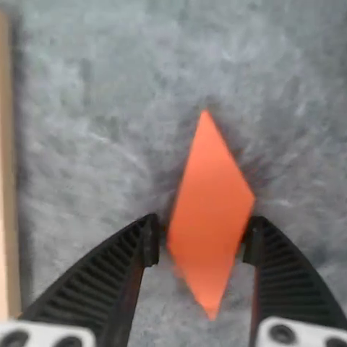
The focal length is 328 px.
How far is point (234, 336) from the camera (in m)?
0.134
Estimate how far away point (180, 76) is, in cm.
11.3
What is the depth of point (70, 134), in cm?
11.7
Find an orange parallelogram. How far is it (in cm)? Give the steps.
Pixel: (210, 210)
Opposite edges: (173, 204), (246, 225)
Size in pixels = √((246 - 173)² + (225 - 204)²) = 76 px
Real size ≈ 2.6 cm
Depth = focal length × real size / size in pixels = 328 × 2.6 / 76 = 11.2 cm
